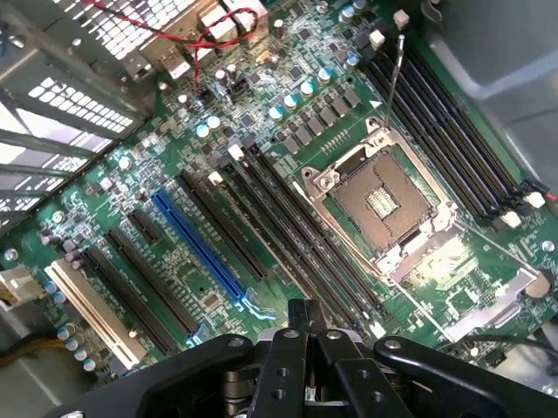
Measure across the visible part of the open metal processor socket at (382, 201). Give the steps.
True span ≈ 8.5 cm
Edge pixels: (343, 155), (423, 250)
Apparent span = √((423 - 343)² + (250 - 155)²) = 124 px
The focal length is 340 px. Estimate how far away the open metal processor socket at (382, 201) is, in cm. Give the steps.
Distance = focal length · true span / apparent span = 340 · 8.5 / 124 = 23.3 cm
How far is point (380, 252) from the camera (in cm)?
23.6
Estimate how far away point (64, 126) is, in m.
0.176
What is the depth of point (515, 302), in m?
0.180
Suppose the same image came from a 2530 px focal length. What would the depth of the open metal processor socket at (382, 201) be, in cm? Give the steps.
Distance = focal length · true span / apparent span = 2530 · 8.5 / 124 = 173.4 cm
